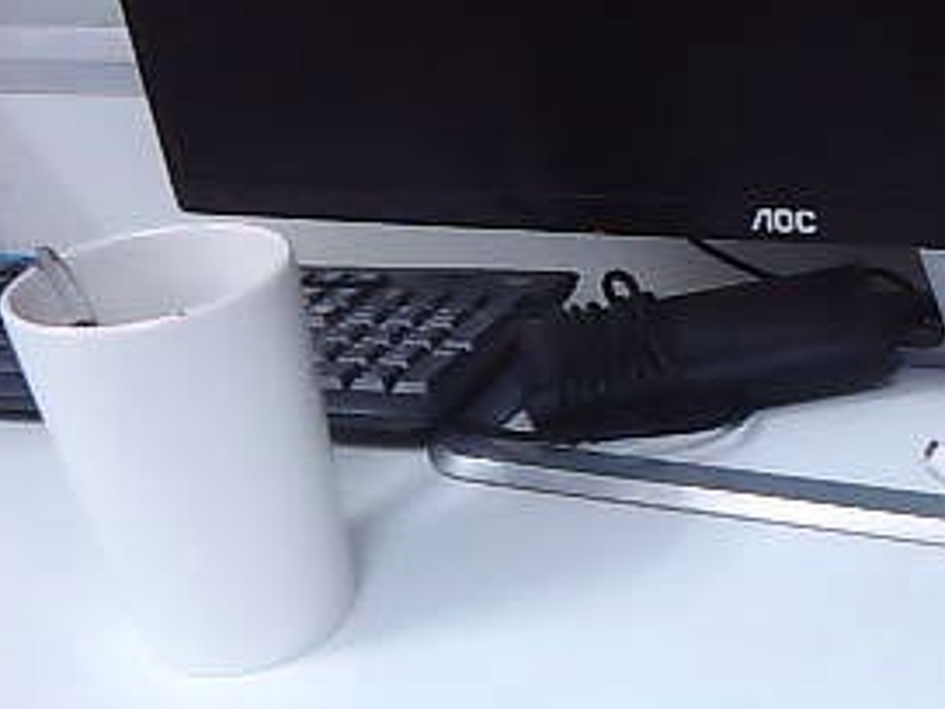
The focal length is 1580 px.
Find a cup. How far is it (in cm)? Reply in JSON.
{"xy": [182, 404], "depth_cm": 45.0}
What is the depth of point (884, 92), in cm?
50.6
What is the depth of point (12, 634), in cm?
53.5
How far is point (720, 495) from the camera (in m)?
0.557
